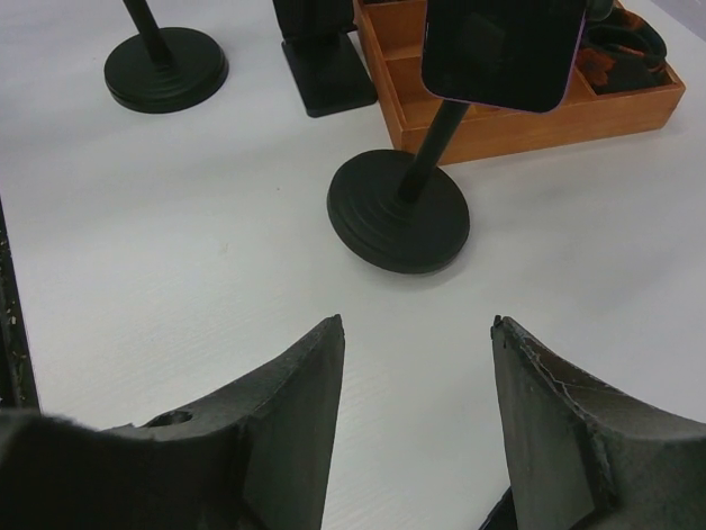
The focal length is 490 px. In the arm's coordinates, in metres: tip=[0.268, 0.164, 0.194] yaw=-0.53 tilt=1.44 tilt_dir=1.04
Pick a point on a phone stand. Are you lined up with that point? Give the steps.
Phone stand: pixel (165, 66)
Spot straight below the gripper: (403, 451)
Error right in the picture ≈ -0.236 m
Error up in the picture ≈ 0.341 m
Picture right, in the arm's axes = (cos(yaw), sin(yaw)) = (cos(-0.53), sin(-0.53)) = (0.863, -0.506)
Picture up, in the arm's axes = (-sin(yaw), cos(yaw)) = (0.506, 0.863)
Move = error right × picture right + error up × picture up = -0.236 × (0.863, -0.506) + 0.341 × (0.506, 0.863) = (-0.031, 0.414) m
New position = tip + move = (0.268, 0.164) + (-0.031, 0.414) = (0.237, 0.578) m
Distance to move = √((-0.031)² + 0.414²) = 0.415 m
Lined up (within 0.02 m)? 0.415 ≥ 0.02, so no
